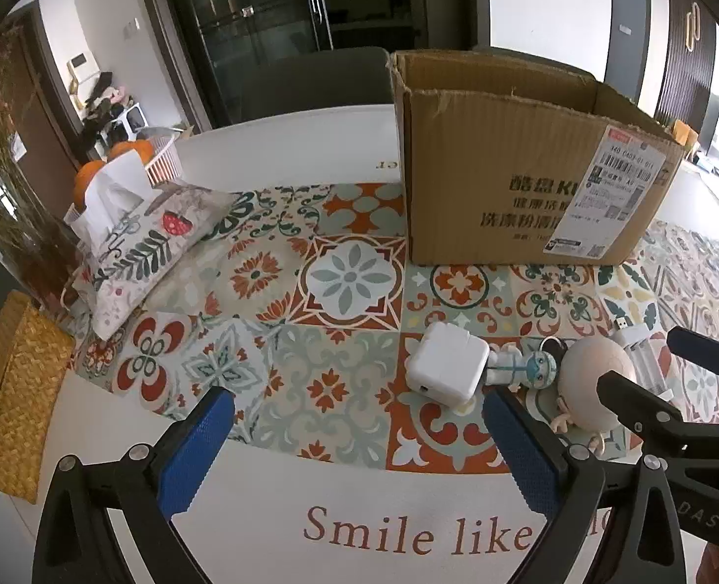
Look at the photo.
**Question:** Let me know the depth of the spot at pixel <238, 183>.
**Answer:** In this image, the depth of the spot at pixel <238, 183> is roughly 393mm.

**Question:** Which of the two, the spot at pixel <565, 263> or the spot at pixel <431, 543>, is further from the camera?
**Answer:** Depth comparison of the spot at pixel <565, 263> and the spot at pixel <431, 543>: the farther is the spot at pixel <565, 263>.

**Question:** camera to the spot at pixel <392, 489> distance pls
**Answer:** The camera sees the spot at pixel <392, 489> at a depth of 158mm.

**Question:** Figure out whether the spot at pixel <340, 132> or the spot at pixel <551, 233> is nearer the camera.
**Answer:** Out of the spot at pixel <551, 233> and the spot at pixel <340, 132>, closest to the camera is the spot at pixel <551, 233>.

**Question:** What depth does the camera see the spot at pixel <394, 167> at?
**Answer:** From the lens, the spot at pixel <394, 167> is about 361mm away.

